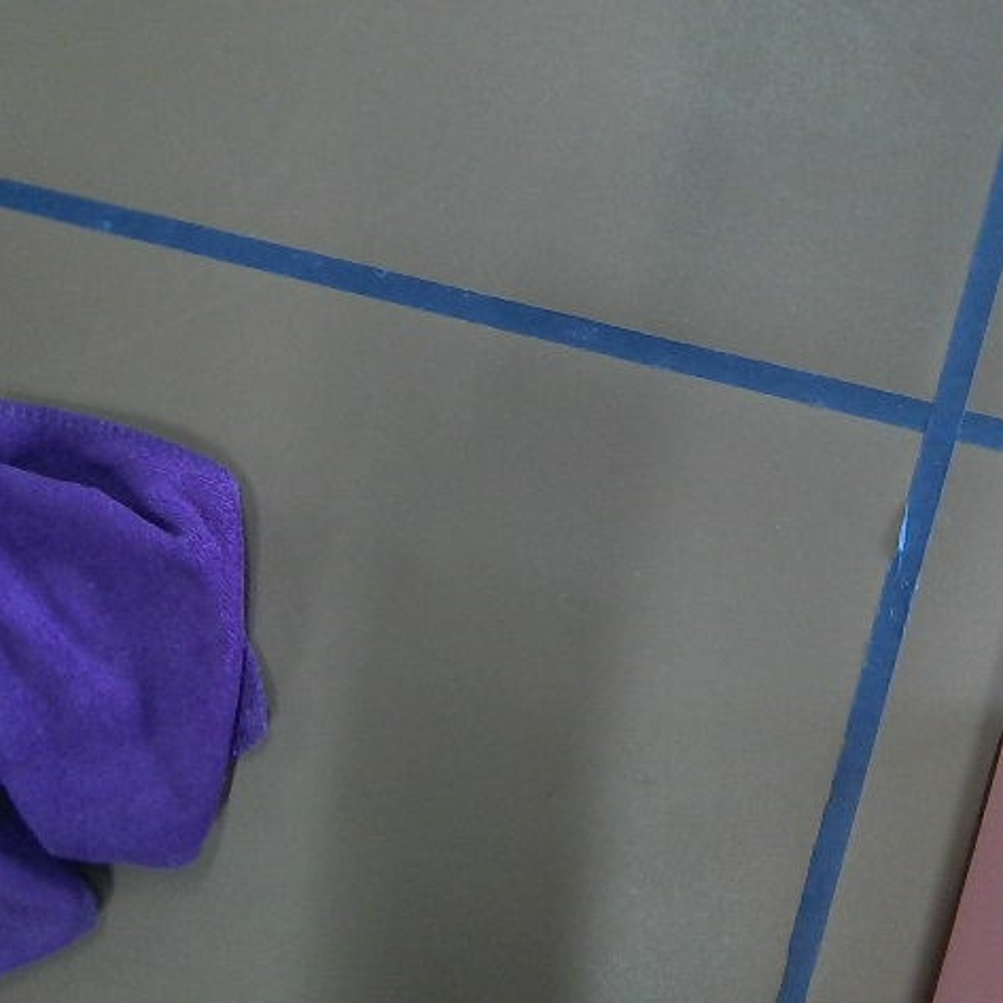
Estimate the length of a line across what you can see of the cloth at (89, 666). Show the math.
True size ≈ 17.2 cm
Opposite edges: (89, 418), (89, 927)
Apparent size = 927 - 418 = 509 px
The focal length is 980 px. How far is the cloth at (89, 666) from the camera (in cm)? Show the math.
Depth = focal length · true size / apparent size = 980 · 17.2 / 509 = 33.1 cm
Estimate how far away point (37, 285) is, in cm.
33.8
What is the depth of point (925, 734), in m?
0.32
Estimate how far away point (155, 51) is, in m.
0.33
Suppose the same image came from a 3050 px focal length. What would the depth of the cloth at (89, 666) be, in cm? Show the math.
Depth = focal length · true size / apparent size = 3050 · 17.2 / 509 = 103.1 cm
